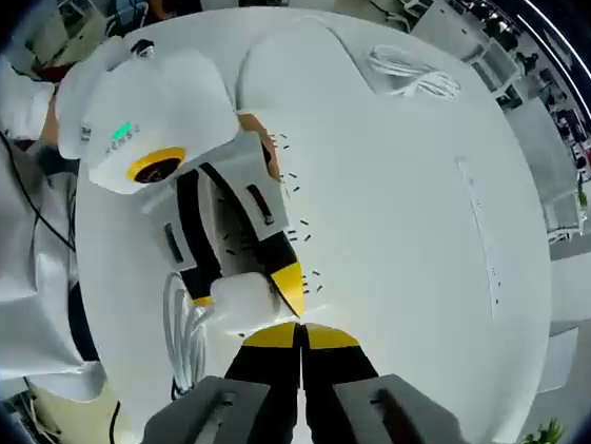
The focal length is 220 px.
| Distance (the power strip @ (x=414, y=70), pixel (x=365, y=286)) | 14 inches |
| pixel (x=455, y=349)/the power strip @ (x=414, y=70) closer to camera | pixel (x=455, y=349) |
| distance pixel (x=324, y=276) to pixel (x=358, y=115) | 9 inches |
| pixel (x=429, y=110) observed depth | 13 inches |
